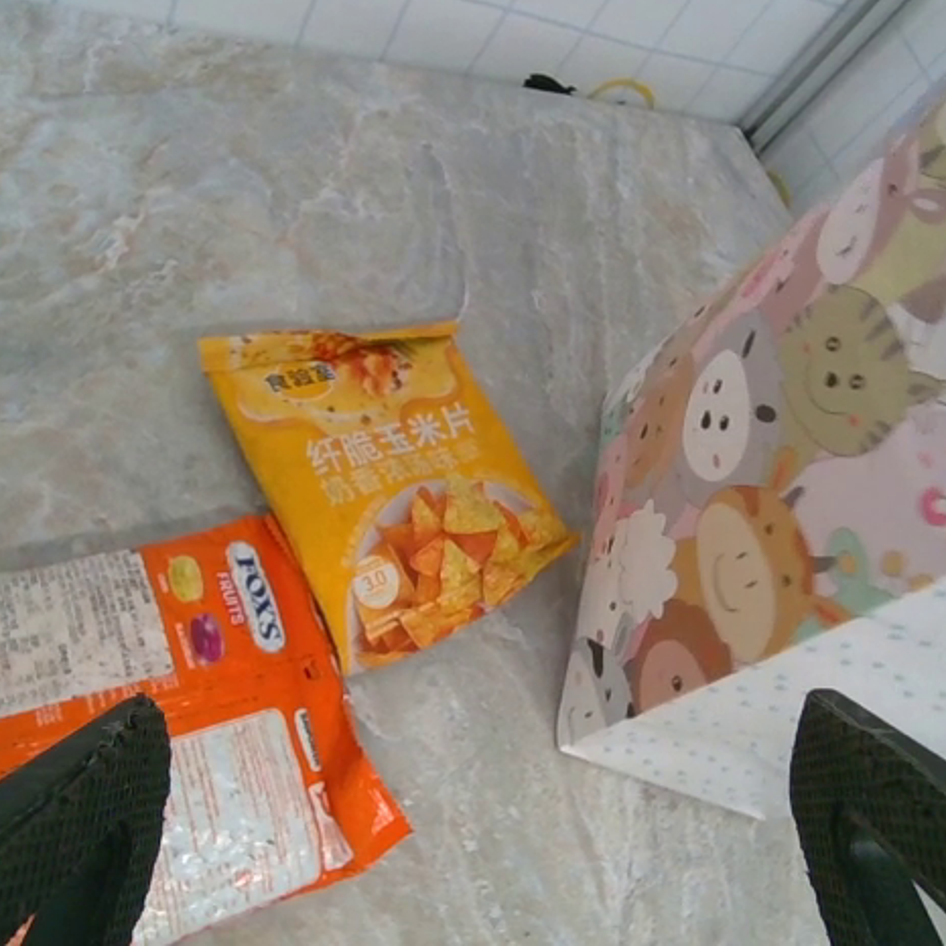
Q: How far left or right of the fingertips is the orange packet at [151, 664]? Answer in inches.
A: left: 4.1 inches
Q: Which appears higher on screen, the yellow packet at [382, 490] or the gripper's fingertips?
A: the yellow packet at [382, 490]
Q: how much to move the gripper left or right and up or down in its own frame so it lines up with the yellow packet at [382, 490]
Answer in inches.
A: left: 1.5 inches; down: 3.5 inches
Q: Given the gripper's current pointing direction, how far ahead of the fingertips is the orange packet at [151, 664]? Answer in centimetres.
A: 12.7 centimetres
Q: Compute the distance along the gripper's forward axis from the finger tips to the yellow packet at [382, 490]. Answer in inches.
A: 8.7 inches
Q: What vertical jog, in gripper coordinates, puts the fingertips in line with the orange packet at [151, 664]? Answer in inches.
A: down: 4.0 inches
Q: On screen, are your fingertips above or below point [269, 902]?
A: above
